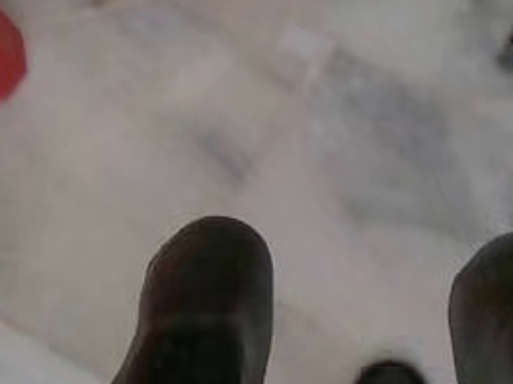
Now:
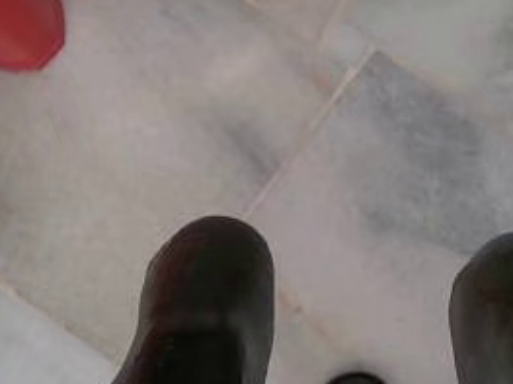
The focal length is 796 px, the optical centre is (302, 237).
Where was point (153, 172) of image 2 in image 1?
[127, 188]
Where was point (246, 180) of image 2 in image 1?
[220, 184]
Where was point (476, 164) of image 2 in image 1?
[445, 147]
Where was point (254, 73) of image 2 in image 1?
[218, 80]
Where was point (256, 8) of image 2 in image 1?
[213, 18]
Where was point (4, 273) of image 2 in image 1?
out of view
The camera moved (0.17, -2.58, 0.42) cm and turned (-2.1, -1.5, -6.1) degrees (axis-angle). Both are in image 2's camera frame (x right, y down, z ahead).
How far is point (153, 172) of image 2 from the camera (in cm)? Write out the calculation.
Match in image 1: (127, 188)
Lens distortion: small
Corrected for the turn = (127, 188) rotated by (2.1, 1.5, 6.1) degrees = (156, 142)
Disparity in y = 142 - 172 = -30 px
Pixels from centre = 142 - 237 = -95 px
Depth = (focal length * move down - pixels from centre * move ahead) / disparity = (796 * (-2.58) - (-95) * 0.42) / (-30) = (-2053.68 - (-39.9)) / (-30) = -2013.78 / (-30) = 67.1 cm
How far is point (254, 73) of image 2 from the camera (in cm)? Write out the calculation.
Match in image 1: (218, 80)
Lens distortion: small
Corrected for the turn = (218, 80) rotated by (2.1, 1.5, 6.1) degrees = (257, 43)
Disparity in y = 43 - 73 = -30 px
Pixels from centre = 43 - 237 = -194 px
Depth = (focal length * move down - pixels from centre * move ahead) / disparity = (796 * (-2.58) - (-194) * 0.42) / (-30) = (-2053.68 - (-81.48)) / (-30) = -1972.2 / (-30) = 65.7 cm
